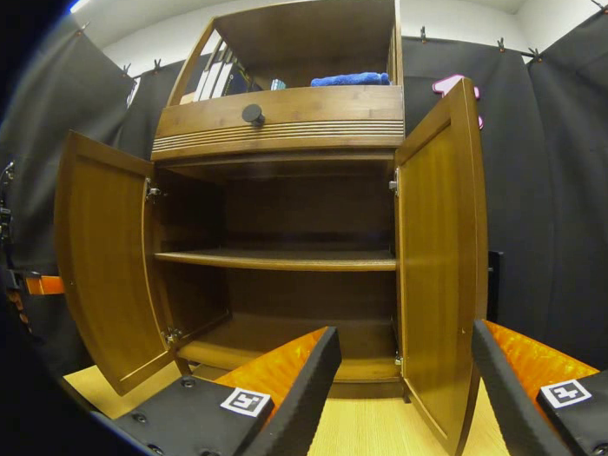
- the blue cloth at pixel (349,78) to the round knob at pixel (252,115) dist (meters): 0.228
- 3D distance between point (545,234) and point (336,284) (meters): 0.768
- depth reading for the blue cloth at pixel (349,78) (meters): 0.514
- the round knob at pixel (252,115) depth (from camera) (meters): 0.478
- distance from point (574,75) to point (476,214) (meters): 1.105
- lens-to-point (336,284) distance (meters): 0.785
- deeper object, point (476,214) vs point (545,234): point (545,234)
